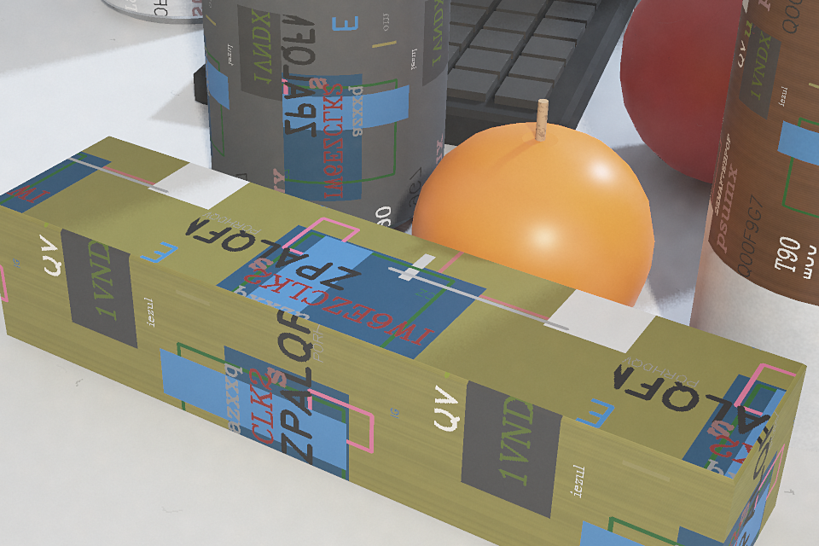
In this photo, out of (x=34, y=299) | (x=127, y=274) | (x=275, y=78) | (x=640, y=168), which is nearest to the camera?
(x=127, y=274)

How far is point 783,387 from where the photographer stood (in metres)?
0.271

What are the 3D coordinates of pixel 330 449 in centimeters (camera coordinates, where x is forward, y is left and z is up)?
(30.1, 1.8, -4.0)

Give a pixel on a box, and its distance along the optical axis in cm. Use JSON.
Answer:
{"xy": [397, 357], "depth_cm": 27.7}

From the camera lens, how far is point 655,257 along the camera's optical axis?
0.390 meters

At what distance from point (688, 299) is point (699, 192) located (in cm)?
6.4

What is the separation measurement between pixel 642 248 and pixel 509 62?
0.162m

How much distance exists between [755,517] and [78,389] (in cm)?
16.3

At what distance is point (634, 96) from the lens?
40.9 centimetres

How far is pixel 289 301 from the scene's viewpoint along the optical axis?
0.960ft

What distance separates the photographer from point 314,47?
354mm

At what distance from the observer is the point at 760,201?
295 mm

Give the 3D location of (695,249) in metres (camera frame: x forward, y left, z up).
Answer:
(0.394, -0.084, 0.007)

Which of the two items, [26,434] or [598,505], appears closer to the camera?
[598,505]

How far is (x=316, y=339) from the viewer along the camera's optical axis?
28.7 centimetres

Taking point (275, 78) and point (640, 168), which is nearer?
point (275, 78)

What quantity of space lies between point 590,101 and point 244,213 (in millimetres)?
193

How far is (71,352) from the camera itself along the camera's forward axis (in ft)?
1.102
